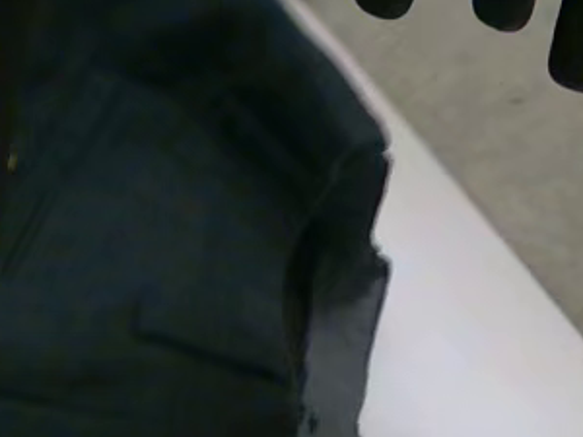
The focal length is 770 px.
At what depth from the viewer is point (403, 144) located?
30.29 inches

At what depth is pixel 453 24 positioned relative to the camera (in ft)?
2.655

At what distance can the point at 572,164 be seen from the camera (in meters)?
0.687

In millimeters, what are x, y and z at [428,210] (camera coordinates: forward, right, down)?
(665, 120, -7)

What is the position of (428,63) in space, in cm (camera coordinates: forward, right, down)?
(82.7, 14.9, -16.7)

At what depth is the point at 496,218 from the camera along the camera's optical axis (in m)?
0.736

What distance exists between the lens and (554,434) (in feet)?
1.572

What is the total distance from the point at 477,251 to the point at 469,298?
100 millimetres

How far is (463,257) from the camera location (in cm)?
62.5

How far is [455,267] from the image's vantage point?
0.601 m

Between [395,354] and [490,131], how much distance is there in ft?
1.257

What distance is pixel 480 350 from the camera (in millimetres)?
509

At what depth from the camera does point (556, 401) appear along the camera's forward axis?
52.1 cm

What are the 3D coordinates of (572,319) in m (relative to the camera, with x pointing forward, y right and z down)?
(0.665, 0.253, 0.091)
